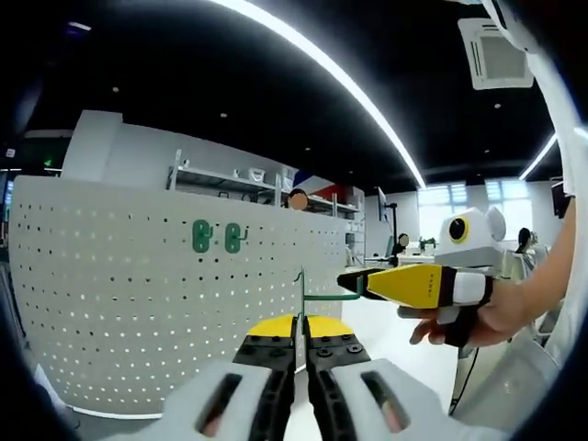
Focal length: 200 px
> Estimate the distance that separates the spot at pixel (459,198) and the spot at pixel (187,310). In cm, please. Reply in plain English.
The distance from the spot at pixel (459,198) to the spot at pixel (187,310) is 641.7 cm.
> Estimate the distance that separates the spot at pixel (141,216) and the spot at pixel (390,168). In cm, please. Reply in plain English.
The distance from the spot at pixel (141,216) to the spot at pixel (390,168) is 485.9 cm.
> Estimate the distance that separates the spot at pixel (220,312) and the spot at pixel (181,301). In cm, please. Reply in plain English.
The distance from the spot at pixel (220,312) to the spot at pixel (181,301) is 6.5 cm.
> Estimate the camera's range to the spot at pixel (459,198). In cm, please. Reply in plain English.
The distance from the camera to the spot at pixel (459,198) is 419.9 cm.
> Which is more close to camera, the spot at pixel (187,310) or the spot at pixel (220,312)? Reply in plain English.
Comparing the spot at pixel (187,310) and the spot at pixel (220,312), the smaller distance from the camera belongs to the spot at pixel (187,310).
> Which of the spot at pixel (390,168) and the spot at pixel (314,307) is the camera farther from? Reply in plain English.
Of the spot at pixel (390,168) and the spot at pixel (314,307), the more remote from the camera is the spot at pixel (390,168).
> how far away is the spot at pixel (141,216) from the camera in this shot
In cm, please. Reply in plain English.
The camera is separated from the spot at pixel (141,216) by 18.4 cm.
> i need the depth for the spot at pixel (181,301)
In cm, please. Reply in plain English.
The distance between the lens and the spot at pixel (181,301) is 21.4 cm.
